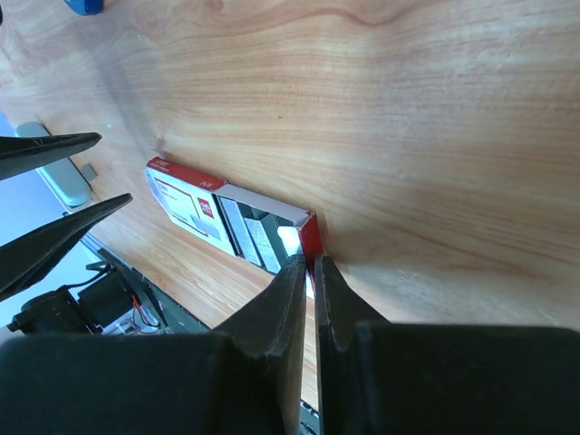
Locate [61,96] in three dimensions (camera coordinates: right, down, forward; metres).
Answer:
(-0.183, -0.097, 0.318)

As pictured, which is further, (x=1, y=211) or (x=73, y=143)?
(x=1, y=211)

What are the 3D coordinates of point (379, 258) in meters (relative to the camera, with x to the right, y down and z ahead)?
(0.030, 0.014, 0.129)

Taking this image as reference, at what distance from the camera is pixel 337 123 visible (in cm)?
11.0

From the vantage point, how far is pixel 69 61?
0.831 ft

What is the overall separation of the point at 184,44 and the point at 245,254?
9.2 cm

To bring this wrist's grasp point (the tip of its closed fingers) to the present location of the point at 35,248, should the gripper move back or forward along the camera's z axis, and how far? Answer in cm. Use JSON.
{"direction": "forward", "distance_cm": 4.8}

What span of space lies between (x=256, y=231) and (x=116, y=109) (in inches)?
5.46

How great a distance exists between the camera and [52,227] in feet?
0.674

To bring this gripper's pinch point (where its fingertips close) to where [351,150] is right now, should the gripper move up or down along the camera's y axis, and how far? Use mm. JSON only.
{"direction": "up", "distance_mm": 36}

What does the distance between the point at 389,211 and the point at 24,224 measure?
83.2 centimetres

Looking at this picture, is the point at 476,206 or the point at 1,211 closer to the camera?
the point at 476,206

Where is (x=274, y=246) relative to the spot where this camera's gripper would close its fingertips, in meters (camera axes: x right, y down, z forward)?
(-0.008, -0.006, 0.009)

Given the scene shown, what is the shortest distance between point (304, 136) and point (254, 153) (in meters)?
0.033

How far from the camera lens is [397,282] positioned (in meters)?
0.129

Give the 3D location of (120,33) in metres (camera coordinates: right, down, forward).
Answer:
(-0.076, -0.084, 0.179)

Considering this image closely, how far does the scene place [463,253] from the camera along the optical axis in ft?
0.332

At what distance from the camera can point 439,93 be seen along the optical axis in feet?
0.269

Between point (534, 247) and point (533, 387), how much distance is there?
0.066 meters

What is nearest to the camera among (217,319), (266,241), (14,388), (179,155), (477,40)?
(14,388)

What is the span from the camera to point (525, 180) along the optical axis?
0.078m

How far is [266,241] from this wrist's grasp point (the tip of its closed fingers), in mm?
17

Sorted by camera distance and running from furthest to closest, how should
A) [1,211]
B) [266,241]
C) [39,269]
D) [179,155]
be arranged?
[1,211] > [39,269] > [179,155] > [266,241]

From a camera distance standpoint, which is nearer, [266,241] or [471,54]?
[471,54]

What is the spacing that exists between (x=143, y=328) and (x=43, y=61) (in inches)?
16.39

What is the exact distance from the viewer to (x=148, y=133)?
8.71 inches

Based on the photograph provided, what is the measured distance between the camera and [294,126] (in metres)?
0.125
